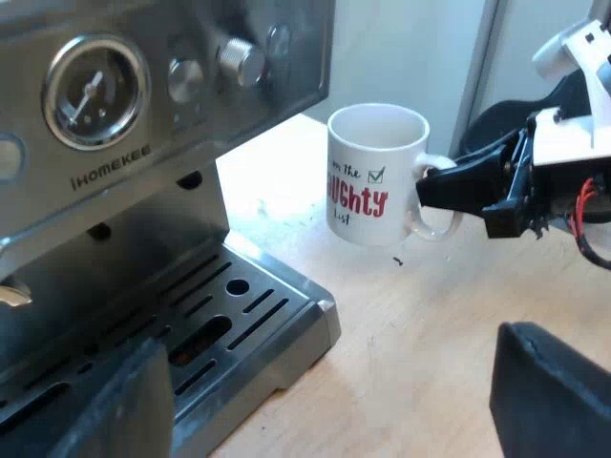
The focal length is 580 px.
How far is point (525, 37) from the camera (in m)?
1.166
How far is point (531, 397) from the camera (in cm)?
10.3
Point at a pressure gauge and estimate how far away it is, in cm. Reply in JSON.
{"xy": [94, 91], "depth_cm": 22.4}
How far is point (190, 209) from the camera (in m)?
0.460
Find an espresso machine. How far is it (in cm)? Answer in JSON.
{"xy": [143, 105], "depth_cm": 24.3}
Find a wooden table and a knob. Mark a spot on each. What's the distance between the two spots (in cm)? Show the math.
Wooden table: at (430, 334), depth ≈ 51.0 cm
Knob: at (241, 59), depth ≈ 26.6 cm
Gap in the image plane ≈ 21.3 cm
Depth gap = 51.0 - 26.6 = 24.4 cm
Total distance = sqrt(gap in the image plane^2 + depth gap^2) = sqrt(21.3^2 + 24.4^2) = 32.4 cm
